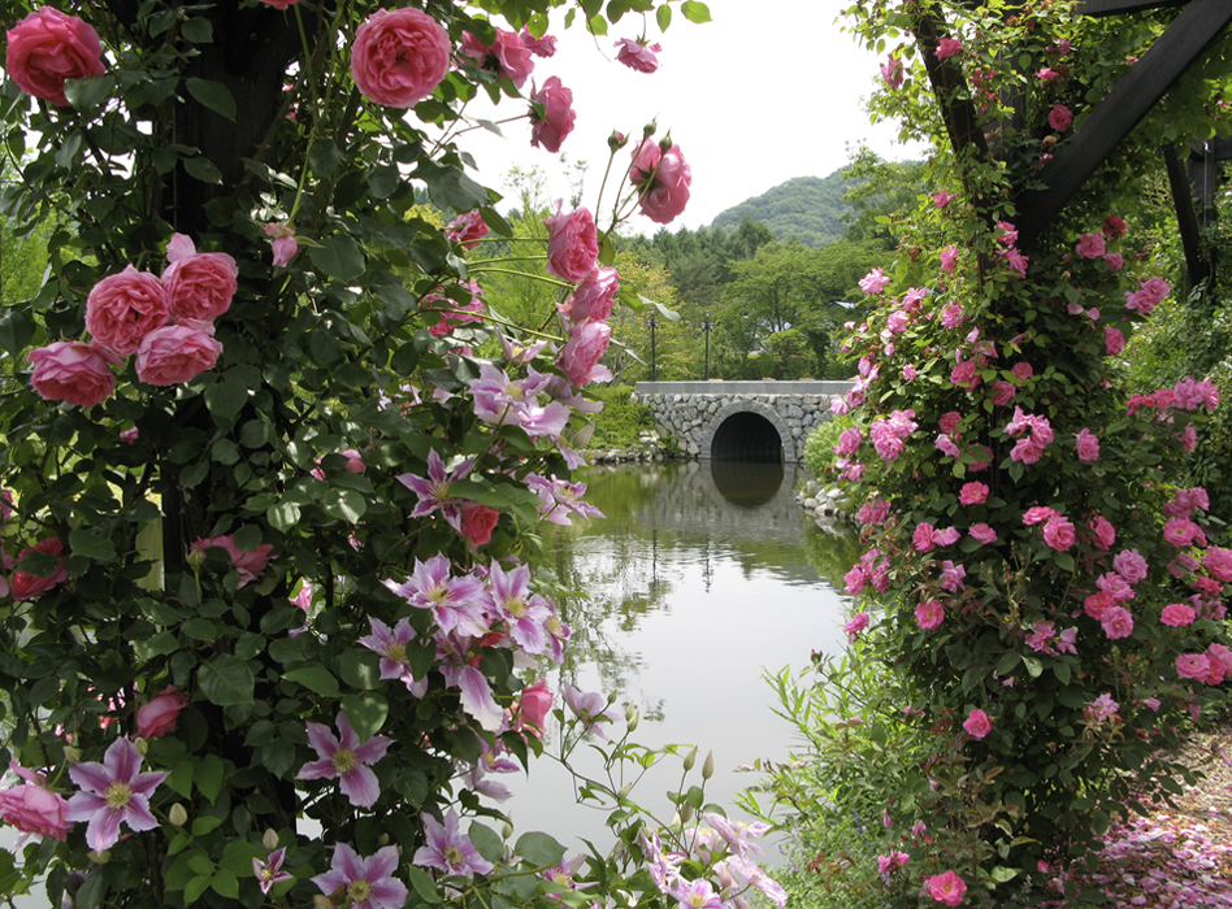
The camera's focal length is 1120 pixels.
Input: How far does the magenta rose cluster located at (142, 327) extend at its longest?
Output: 0.9ft
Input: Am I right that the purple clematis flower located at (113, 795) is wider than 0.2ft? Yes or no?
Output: Yes
